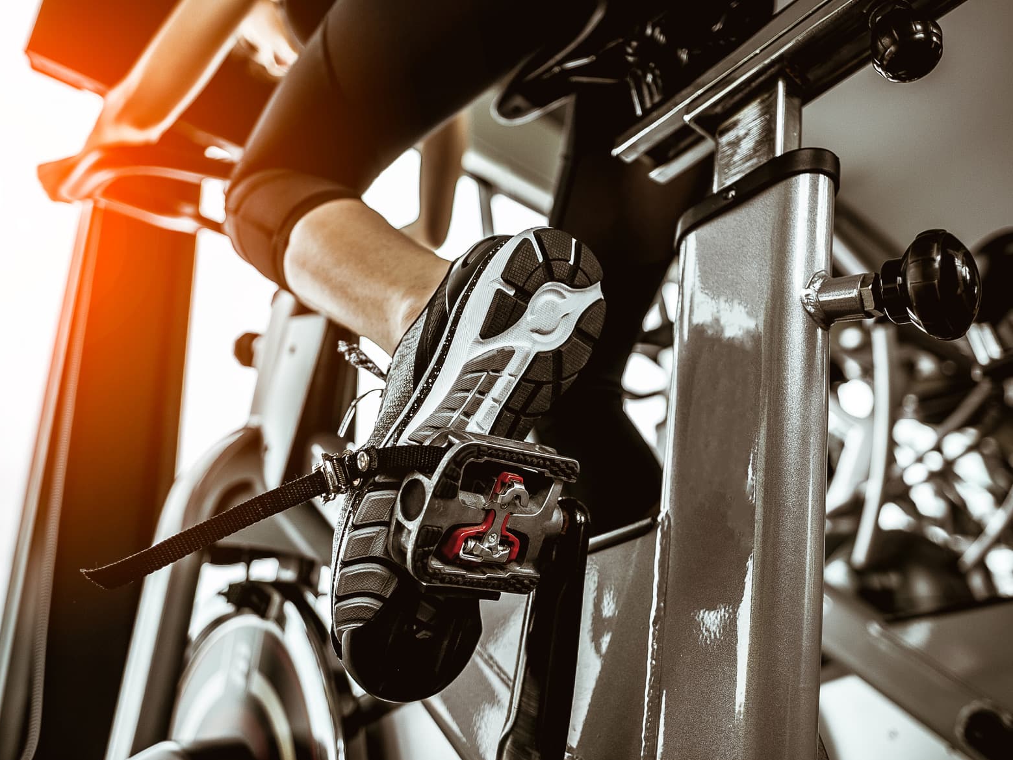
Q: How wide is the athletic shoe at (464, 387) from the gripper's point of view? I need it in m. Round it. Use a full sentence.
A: The true width of the athletic shoe at (464, 387) is 0.08 m.
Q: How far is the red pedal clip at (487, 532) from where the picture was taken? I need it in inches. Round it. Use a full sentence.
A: The red pedal clip at (487, 532) has a depth from the camera of 20 in.
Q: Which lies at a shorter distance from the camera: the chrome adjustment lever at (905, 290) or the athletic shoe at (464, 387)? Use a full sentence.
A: In the depth comparison of the chrome adjustment lever at (905, 290) and the athletic shoe at (464, 387), the closer one is the chrome adjustment lever.
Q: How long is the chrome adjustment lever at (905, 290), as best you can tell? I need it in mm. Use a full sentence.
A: In the real world, the longest dimension of the chrome adjustment lever at (905, 290) is about 85 mm.
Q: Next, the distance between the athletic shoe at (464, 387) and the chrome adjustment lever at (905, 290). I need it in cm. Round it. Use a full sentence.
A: The estimated distance from the chrome adjustment lever at (905, 290) to the athletic shoe at (464, 387) is 23 cm.
